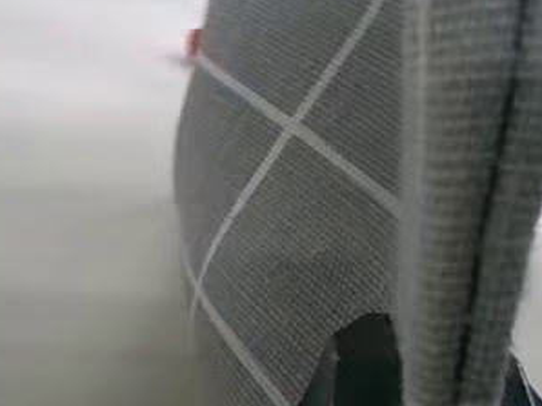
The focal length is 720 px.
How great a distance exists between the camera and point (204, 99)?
0.495ft

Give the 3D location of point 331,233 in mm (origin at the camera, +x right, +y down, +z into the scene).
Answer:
(9, 5, 107)

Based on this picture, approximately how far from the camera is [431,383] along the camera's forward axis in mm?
57

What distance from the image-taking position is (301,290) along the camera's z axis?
10.9 cm

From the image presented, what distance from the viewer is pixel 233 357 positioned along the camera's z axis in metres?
0.12

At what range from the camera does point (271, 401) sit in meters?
0.11

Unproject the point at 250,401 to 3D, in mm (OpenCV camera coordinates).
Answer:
(-3, 31, 112)

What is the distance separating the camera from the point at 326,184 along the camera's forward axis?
0.366 ft

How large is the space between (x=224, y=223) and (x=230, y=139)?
16 mm

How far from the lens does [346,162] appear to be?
11.0 centimetres

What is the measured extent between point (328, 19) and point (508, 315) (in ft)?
0.25

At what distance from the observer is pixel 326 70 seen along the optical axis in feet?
0.39

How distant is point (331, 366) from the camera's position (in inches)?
2.75

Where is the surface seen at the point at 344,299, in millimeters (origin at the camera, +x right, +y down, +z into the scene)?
(11, 14, 102)
